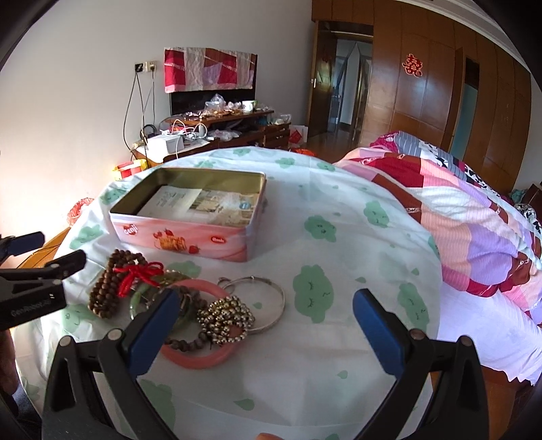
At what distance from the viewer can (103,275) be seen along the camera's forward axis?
0.541 ft

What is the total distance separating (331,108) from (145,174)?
4.16m

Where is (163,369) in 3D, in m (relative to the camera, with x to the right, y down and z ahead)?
(-0.081, 0.112, 0.124)

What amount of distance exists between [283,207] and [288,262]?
0.12m

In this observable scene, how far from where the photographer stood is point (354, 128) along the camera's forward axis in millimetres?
3841

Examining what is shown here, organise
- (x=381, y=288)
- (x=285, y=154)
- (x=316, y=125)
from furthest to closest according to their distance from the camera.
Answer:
(x=316, y=125), (x=285, y=154), (x=381, y=288)

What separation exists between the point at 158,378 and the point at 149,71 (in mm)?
1704

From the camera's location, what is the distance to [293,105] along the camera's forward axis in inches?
97.57

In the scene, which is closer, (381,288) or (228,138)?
(381,288)

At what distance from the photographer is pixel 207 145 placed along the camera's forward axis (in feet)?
4.12

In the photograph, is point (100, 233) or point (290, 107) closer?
point (100, 233)

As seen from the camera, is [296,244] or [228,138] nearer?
[296,244]

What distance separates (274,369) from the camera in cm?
13.7

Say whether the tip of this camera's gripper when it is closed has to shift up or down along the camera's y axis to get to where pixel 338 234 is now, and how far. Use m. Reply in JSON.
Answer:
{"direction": "up", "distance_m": 0.031}

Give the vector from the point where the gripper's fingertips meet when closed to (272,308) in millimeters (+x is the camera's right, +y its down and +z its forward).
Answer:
(6, 39, 60)

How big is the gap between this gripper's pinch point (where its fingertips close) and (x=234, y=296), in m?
0.05

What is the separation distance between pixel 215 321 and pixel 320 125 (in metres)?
3.93

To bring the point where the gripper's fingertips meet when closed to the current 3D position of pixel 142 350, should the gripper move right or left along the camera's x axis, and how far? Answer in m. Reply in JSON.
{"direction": "left", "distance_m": 0.050}

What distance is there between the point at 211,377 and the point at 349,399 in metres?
0.11

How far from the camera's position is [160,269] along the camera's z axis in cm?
17.1

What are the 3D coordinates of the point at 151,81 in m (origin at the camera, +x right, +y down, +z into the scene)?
(-0.822, -1.088, 1.042)

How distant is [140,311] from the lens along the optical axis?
14.6cm

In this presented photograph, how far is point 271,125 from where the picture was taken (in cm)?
174.2

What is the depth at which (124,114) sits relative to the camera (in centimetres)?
103.6

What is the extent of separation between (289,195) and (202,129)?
3.732ft

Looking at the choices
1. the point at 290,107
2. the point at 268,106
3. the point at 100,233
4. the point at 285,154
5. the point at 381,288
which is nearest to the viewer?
the point at 381,288

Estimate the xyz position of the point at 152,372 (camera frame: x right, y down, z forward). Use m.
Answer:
(-0.090, 0.114, 0.120)
